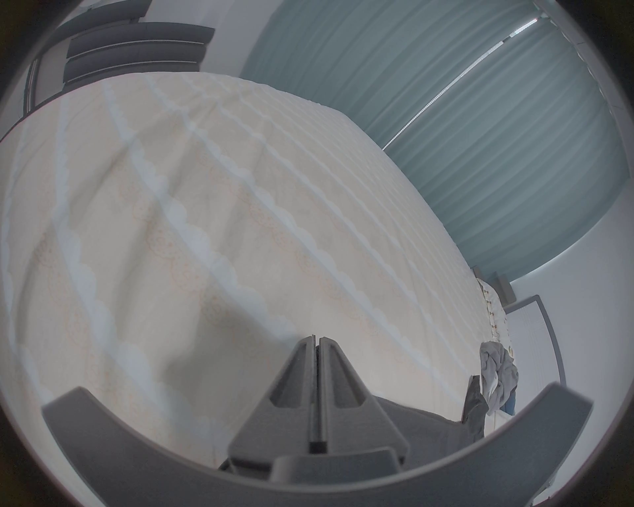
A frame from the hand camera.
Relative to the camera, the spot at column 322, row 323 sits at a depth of 13.1 centimetres.
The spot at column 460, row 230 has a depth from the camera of 111.0 centimetres.
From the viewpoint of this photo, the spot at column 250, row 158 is 17.3 centimetres away.
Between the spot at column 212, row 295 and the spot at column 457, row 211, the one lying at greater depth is the spot at column 457, row 211.
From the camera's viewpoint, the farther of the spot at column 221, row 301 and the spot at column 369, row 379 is the spot at column 369, row 379.
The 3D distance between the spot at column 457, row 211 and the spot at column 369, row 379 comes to 144.4 centimetres.
